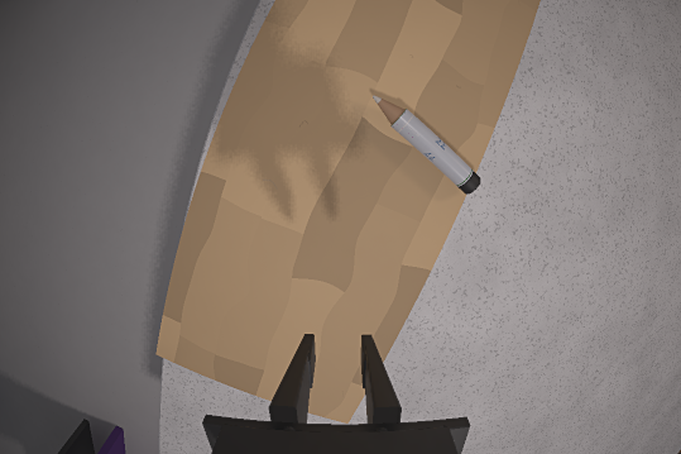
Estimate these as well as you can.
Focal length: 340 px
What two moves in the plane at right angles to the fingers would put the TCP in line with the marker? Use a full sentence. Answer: The alignment correction needed for the marker in the gripper's own frame is 2.6 in to the right and 4.3 in up.
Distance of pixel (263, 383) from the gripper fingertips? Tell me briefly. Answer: The distance from the fingertips to pixel (263, 383) is 5.9 in.
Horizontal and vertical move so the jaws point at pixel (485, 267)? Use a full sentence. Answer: In the wrist camera view, aligning the jaws with pixel (485, 267) takes a move of 4.9 in to the right and 0.3 in up.
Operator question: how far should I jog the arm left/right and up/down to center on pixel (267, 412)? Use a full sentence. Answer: Before approaching pixel (267, 412), the arm must first move 2.9 in to the left and 5.5 in down.
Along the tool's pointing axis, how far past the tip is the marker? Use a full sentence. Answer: Along the gripper's pointing direction, the marker lies ahead of the fingertips by 3.2 in.
